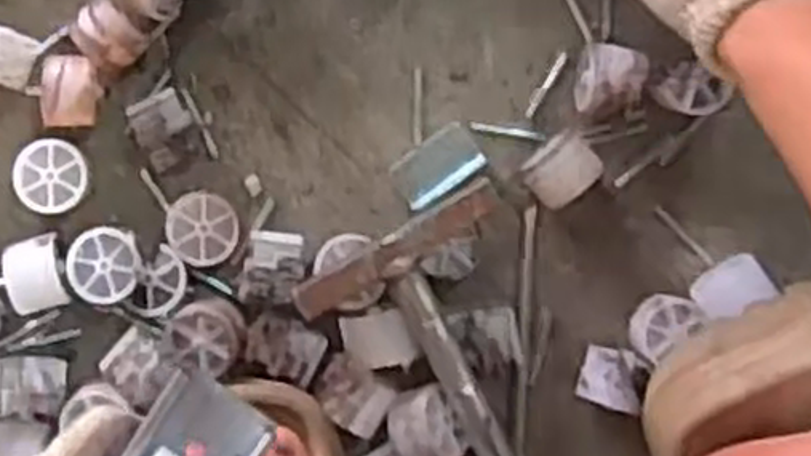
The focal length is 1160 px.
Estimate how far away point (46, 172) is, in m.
0.551
